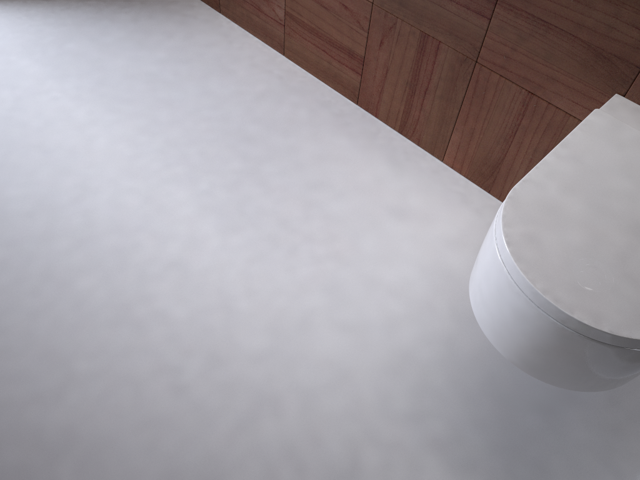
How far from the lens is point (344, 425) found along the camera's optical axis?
3.45ft

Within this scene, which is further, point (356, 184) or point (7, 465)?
point (356, 184)

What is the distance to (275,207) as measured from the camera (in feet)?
4.51

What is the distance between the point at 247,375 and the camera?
43.3 inches

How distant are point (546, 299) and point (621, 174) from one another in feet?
1.00

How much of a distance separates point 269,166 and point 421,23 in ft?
1.68

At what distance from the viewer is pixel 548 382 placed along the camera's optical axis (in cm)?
87

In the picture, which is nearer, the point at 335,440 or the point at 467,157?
the point at 335,440

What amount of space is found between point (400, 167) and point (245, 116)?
461mm

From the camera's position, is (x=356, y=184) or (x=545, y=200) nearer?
(x=545, y=200)

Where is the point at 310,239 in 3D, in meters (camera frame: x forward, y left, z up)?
(1.32, 0.02, 0.00)

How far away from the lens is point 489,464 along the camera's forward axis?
1027 mm

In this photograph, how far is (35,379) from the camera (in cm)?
107

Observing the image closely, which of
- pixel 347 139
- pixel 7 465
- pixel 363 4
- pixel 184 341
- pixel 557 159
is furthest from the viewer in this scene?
pixel 347 139

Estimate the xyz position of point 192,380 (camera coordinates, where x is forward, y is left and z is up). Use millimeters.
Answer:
(1085, 249, -275)

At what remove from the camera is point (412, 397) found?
1.10 m

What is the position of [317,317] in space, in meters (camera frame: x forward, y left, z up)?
(1.19, 0.01, -0.17)

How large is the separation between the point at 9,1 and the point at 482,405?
1908mm

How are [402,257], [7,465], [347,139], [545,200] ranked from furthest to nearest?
1. [347,139]
2. [402,257]
3. [7,465]
4. [545,200]

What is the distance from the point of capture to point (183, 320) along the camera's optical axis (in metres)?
1.16

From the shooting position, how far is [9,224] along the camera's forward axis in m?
1.29

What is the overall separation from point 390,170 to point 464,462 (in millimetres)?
757

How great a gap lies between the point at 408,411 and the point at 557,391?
12.4 inches
